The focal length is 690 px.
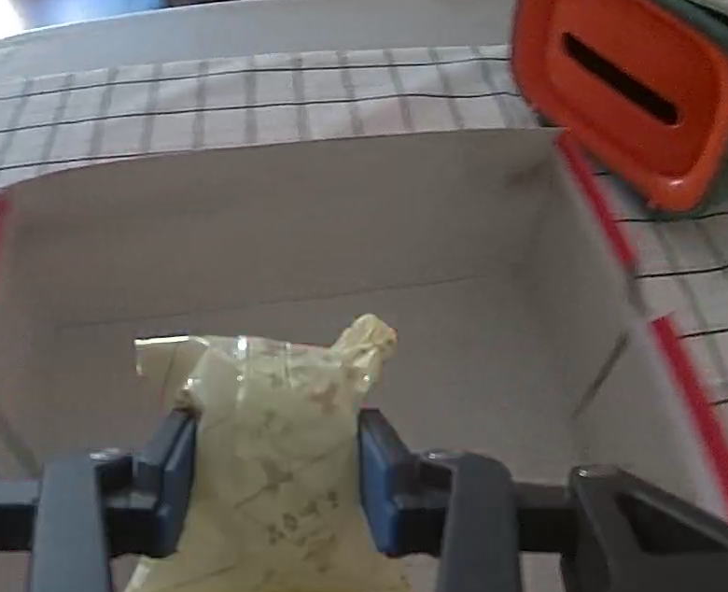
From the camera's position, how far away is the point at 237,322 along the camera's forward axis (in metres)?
0.376

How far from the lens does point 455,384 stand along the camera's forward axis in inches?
14.14

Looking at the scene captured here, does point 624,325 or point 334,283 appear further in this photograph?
point 334,283

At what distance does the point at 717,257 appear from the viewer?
0.428 meters

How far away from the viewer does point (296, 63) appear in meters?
0.544

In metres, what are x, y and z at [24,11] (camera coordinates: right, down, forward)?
(-1.221, -1.041, 2.166)

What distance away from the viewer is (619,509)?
85 mm

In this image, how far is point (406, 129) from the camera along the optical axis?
494 millimetres

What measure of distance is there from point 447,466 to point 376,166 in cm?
24.4

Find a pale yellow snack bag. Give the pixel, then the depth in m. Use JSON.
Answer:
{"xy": [268, 447], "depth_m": 0.129}

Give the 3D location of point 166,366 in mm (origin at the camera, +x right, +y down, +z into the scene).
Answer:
(-42, 15, 143)

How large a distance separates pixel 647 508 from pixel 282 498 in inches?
2.69

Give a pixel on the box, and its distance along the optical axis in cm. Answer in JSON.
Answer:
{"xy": [293, 225], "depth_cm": 34.7}

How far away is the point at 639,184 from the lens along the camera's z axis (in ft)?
1.410

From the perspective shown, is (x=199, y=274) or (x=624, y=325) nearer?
(x=624, y=325)

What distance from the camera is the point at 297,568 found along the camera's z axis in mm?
122

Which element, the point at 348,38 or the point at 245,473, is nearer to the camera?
the point at 245,473

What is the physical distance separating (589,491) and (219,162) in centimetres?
26.0
